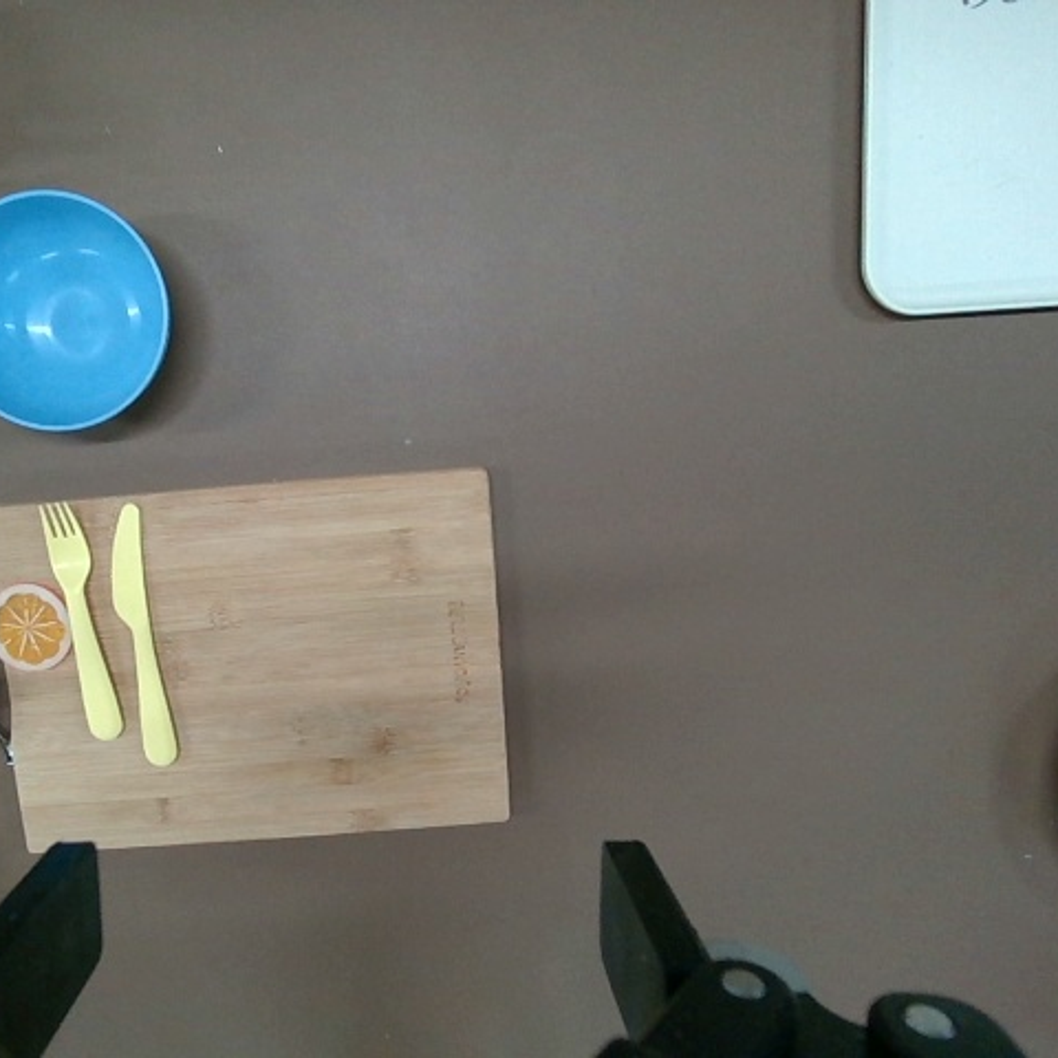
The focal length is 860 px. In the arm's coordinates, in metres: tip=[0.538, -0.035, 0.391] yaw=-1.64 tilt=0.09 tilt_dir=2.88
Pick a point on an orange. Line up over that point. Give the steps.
Orange: pixel (29, 627)
Going straight down, the gripper lands at: (400, 530)
Error right in the image ≈ -0.241 m
Error up in the image ≈ -0.059 m
Image right, in the arm's axes = (cos(yaw), sin(yaw)) = (cos(-1.64), sin(-1.64)) = (-0.069, -0.998)
Image up, in the arm's axes = (-sin(yaw), cos(yaw)) = (0.998, -0.069)
Move = error right × image right + error up × image up = -0.241 × (-0.069, -0.998) + (-0.059) × (0.998, -0.069) = (-0.042, 0.245) m
New position = tip + move = (0.538, -0.035) + (-0.042, 0.245) = (0.496, 0.210) m
Length of the move = √((-0.042)² + 0.245²) = 0.249 m
Already lined up (within 0.02 m)? 0.249 ≥ 0.02, so no
